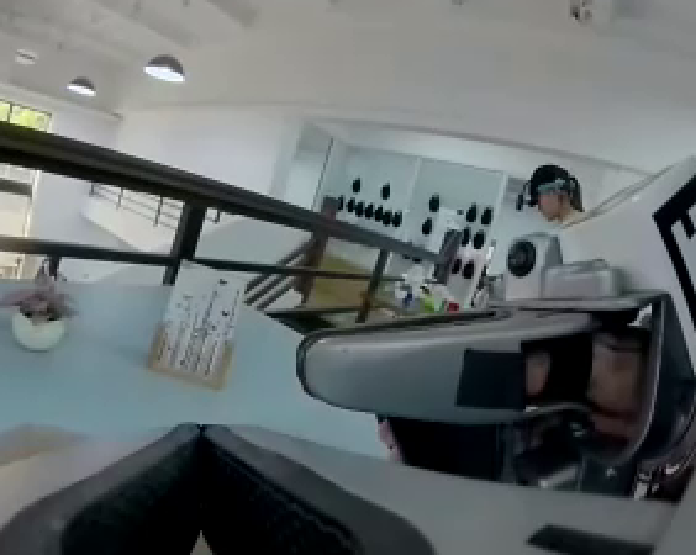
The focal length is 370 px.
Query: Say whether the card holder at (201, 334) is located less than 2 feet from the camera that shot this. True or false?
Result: True.
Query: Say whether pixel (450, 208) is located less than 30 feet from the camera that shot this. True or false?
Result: True.
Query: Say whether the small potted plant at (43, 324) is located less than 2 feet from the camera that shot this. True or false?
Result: True.
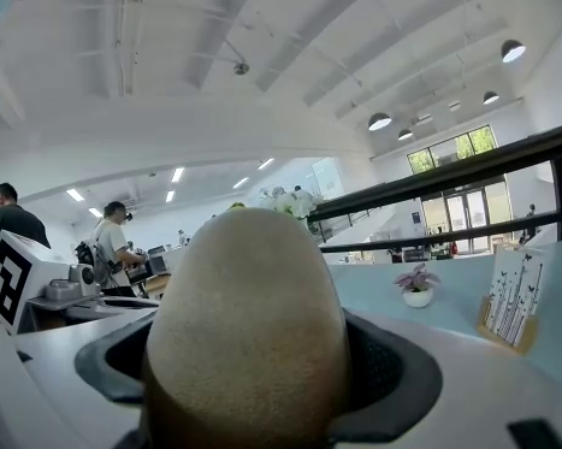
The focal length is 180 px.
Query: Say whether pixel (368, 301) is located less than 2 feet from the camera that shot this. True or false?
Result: True.
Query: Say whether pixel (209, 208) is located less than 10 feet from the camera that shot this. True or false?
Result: False.
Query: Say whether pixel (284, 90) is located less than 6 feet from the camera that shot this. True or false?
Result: False.
